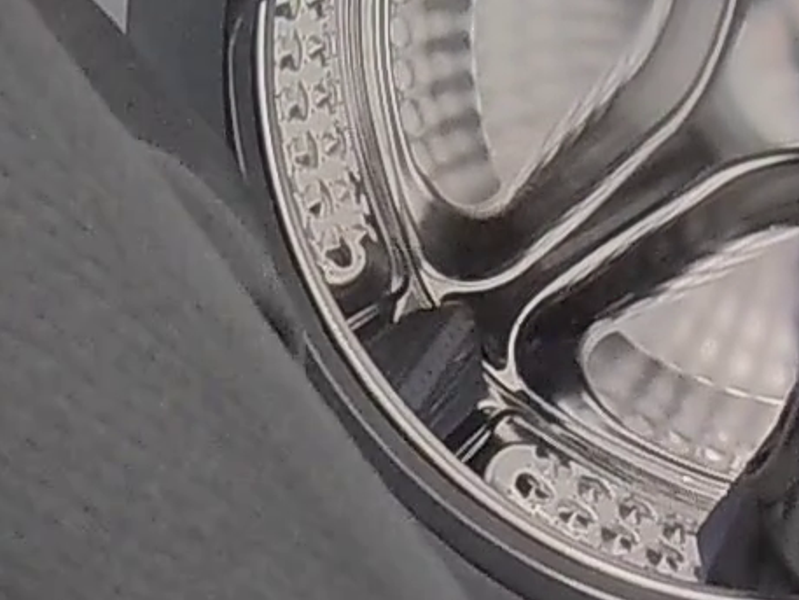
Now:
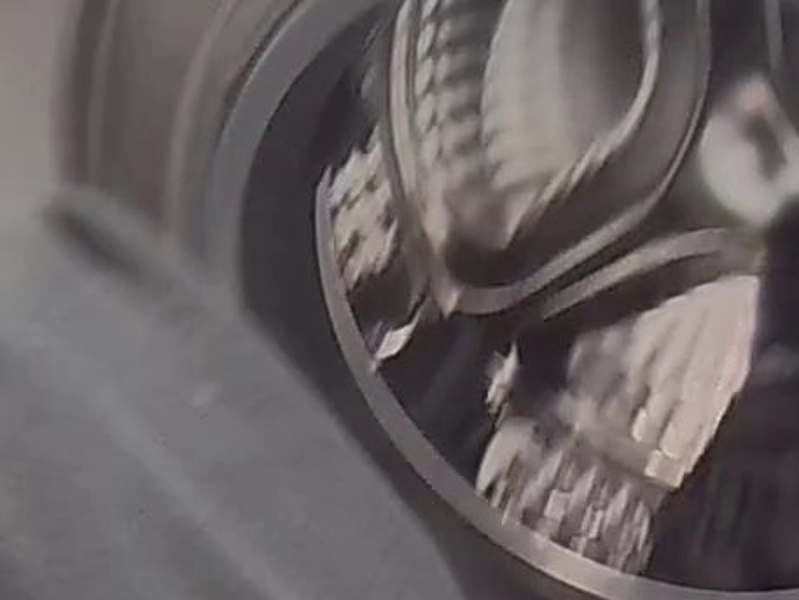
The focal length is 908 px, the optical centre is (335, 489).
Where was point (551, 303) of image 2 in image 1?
[558, 275]
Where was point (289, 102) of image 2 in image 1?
out of view
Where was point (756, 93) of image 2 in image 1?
out of view
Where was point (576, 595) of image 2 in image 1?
out of view
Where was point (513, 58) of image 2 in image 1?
out of view
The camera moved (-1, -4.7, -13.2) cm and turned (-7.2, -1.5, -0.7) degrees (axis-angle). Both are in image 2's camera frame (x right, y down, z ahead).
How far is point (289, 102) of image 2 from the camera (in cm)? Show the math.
Match in image 1: out of view, so can't triangulate
Depth ≈ 28.5 cm
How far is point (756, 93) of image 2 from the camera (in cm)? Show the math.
Match in image 1: out of view, so can't triangulate
Depth ≈ 43.5 cm
